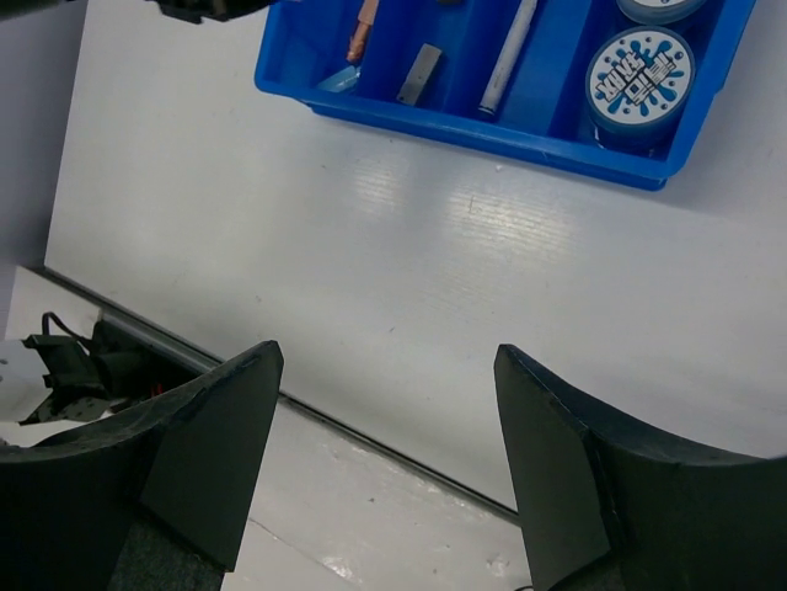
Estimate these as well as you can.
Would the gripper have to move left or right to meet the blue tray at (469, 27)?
right

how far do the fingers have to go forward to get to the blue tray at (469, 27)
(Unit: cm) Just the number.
30.6

